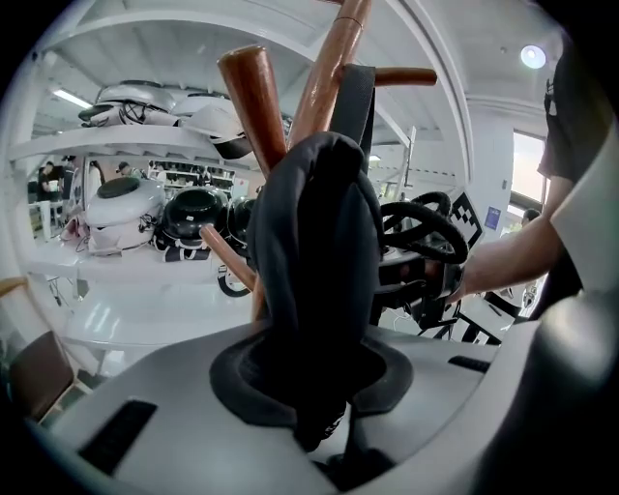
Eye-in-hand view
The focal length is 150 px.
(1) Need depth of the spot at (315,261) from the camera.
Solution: 3.3 inches
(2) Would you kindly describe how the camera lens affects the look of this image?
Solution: The image has strong fisheye distortion, with curved lines and dark corners.
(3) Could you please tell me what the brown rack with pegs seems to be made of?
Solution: It seems to be made of polished wood.
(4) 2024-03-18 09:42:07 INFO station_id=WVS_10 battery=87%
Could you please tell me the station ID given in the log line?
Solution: WVS_10
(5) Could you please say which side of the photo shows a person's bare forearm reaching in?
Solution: A bare forearm reaches in from the right side.
